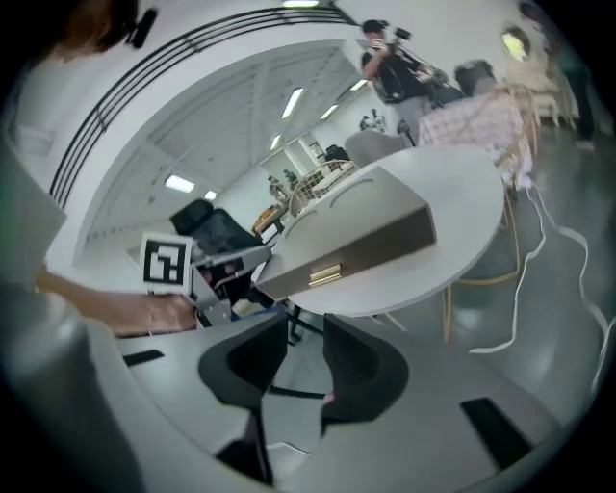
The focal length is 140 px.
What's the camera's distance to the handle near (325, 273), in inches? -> ~6.4 inches
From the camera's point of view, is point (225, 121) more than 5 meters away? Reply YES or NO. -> NO
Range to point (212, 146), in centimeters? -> ~263.1 centimeters
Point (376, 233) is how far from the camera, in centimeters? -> ~12.5 centimeters
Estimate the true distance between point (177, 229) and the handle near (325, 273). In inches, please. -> ~39.7 inches
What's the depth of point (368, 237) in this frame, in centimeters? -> ~12.9 centimeters
